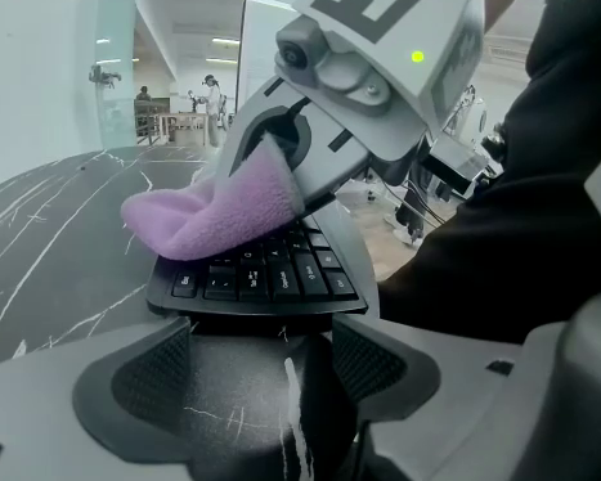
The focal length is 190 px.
Give me the depth of the spot at (268, 350). Answer in metres. Leave out the unit.
0.103
Depth of the spot at (327, 121) from the viewer, in metres? Leave out the unit.
0.110
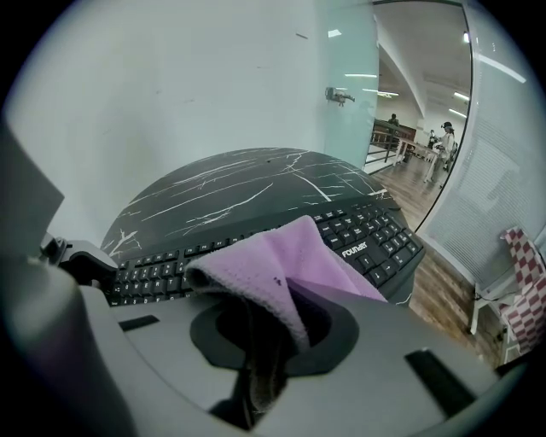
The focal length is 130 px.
Give me the depth of the spot at (332, 173). Answer in metres. Leave out the unit.
0.340
Depth of the spot at (380, 233) from the viewer, in metres? Leave out the unit.
0.144
